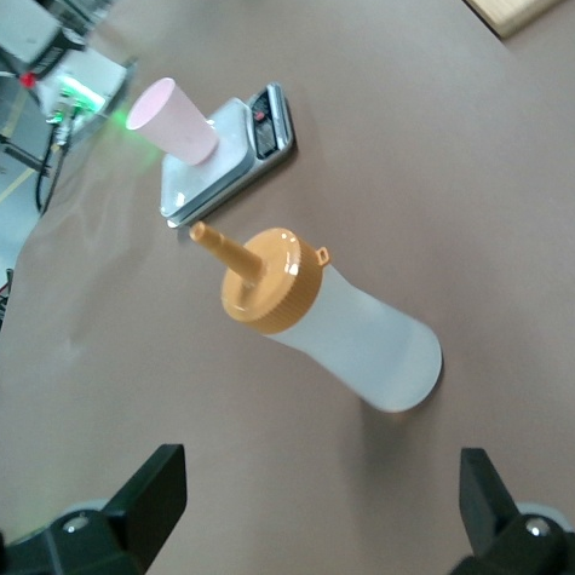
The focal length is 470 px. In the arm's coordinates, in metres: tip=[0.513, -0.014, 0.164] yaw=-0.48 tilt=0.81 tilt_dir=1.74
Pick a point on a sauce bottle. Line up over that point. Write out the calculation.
Sauce bottle: at (344, 339)
Going straight down, the gripper lands at: (481, 489)
Offset right in the image ~ -0.031 m
Offset up in the image ~ 0.071 m
Image right, in the arm's axes = (cos(yaw), sin(yaw)) = (cos(-0.48), sin(-0.48)) = (0.887, -0.462)
Image up, in the arm's axes = (-sin(yaw), cos(yaw)) = (0.462, 0.887)
Move = offset right * image right + offset up * image up = -0.031 * (0.887, -0.462) + 0.071 * (0.462, 0.887) = (0.005, 0.077) m
Goal = tip + move = (0.513, -0.014) + (0.005, 0.077) = (0.518, 0.063) m
Distance to move = sqrt(0.005**2 + 0.077**2) = 0.077 m
Lined up already (within 0.02 m)? 0.077 >= 0.02, so no
